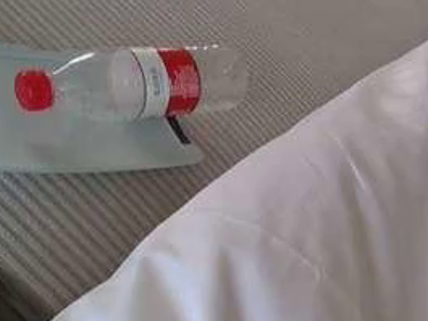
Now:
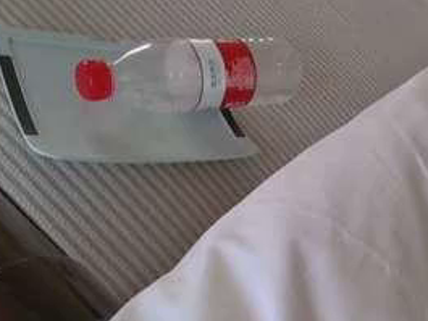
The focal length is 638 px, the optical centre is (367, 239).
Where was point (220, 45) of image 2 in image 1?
[163, 54]
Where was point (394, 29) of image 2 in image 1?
[344, 33]
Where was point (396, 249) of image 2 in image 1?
[327, 254]
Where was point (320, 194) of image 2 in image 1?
[253, 202]
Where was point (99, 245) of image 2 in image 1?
[41, 256]
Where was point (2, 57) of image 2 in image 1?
out of view
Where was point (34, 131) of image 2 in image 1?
out of view
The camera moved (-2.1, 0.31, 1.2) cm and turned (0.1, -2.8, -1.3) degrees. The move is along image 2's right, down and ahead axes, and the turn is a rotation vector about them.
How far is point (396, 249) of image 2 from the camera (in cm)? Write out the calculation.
In image 1: (327, 254)
Lens distortion: small
Corrected for the turn = (327, 254) rotated by (-0.1, 2.8, 1.3) degrees = (358, 255)
Shift in x = 358 - 396 = -38 px
Pixels from centre = 358 - 367 = -9 px
Depth = (focal length * move right - pixels from centre * move ahead) / shift = (638 * (-2.1) - (-9) * 1.2) / (-38) = (-1339.8 - (-10.8)) / (-38) = -1329 / (-38) = 35.0 cm
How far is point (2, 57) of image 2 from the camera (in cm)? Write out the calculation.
In image 1: out of view, so can't triangulate
Estimated depth ≈ 50.6 cm
